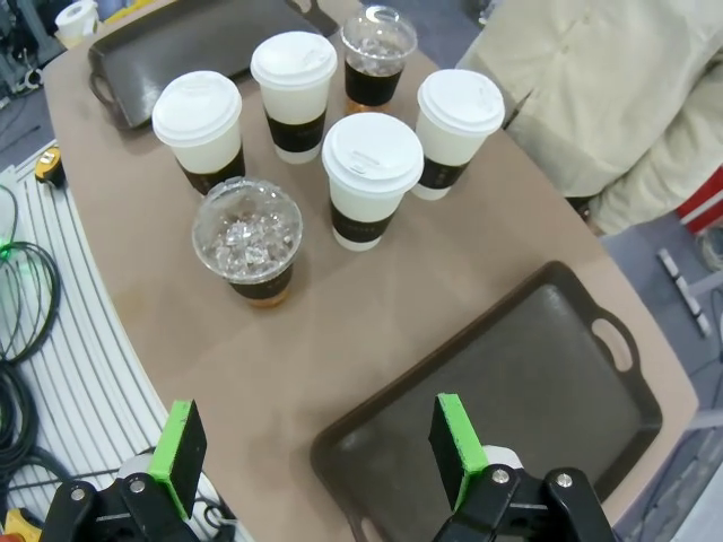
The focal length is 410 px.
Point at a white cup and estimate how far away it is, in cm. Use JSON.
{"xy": [373, 155], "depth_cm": 33.5}
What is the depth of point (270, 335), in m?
0.445
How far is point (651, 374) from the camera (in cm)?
47.1
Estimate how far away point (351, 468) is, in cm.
40.3
